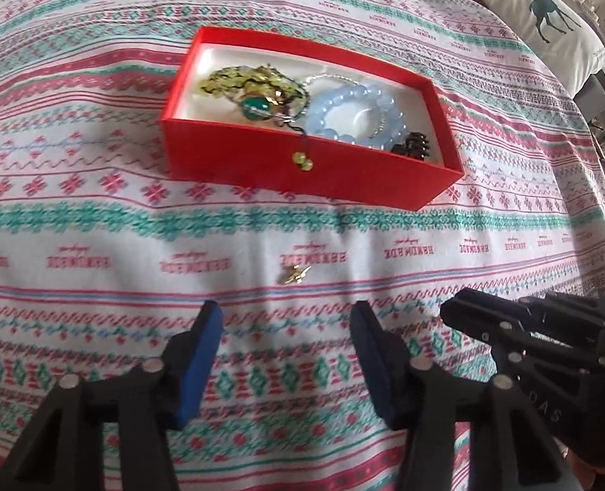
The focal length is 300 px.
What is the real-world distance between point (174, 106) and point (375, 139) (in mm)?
122

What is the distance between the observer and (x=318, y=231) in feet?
0.594

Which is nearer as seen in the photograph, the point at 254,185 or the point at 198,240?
the point at 198,240

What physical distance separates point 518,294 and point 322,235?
0.678 feet

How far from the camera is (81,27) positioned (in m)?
0.154

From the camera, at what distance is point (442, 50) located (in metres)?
0.318

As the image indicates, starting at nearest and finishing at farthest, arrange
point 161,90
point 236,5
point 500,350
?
point 500,350, point 161,90, point 236,5

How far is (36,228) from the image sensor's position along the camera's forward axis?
11.5 cm

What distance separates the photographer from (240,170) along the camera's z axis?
164 millimetres

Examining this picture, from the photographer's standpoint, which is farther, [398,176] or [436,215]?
[436,215]

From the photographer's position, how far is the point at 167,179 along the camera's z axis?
0.169 meters

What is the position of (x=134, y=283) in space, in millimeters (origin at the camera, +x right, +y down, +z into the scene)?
(-87, 21, 135)

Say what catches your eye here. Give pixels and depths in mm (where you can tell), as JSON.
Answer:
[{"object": "deer-print pillow", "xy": [551, 24]}, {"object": "blue bead bracelet", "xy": [355, 112]}, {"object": "small gold earring", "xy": [294, 274], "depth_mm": 169}, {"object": "green-gold necklace", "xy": [248, 83]}, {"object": "red jewelry box", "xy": [277, 168], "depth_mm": 162}]

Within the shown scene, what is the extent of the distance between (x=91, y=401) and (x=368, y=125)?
20.0 cm

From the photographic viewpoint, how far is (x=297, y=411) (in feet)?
0.461

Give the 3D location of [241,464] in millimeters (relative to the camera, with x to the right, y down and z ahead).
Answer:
(-29, 115, 120)

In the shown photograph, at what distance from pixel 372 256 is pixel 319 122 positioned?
9.0cm

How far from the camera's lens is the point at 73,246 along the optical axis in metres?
0.124
